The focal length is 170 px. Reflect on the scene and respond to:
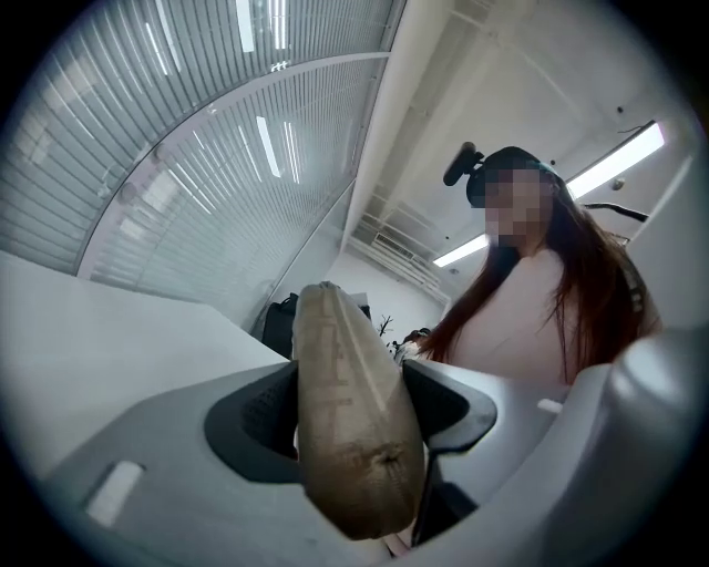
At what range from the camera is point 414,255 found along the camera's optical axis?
3551 mm

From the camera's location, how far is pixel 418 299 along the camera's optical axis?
13.344 ft

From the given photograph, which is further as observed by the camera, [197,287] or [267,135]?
[197,287]

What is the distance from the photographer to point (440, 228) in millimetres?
2933

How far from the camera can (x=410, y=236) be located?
356.9cm

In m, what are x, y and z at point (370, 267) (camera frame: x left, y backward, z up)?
(-0.394, -3.998, 0.344)

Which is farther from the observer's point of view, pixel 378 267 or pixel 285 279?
pixel 378 267

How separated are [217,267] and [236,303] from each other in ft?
1.088

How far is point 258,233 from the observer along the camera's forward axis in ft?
2.258

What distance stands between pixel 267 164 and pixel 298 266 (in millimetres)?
1018

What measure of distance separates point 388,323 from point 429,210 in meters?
2.516

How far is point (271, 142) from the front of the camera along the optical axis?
17.28 inches

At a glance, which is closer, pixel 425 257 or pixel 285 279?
pixel 285 279

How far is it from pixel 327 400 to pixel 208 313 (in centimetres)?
64.8

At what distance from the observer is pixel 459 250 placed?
2.278 meters

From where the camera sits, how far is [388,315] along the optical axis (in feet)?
12.407

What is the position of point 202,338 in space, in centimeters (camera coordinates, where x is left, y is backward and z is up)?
(38.7, -32.8, -14.5)

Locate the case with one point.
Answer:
(352, 433)
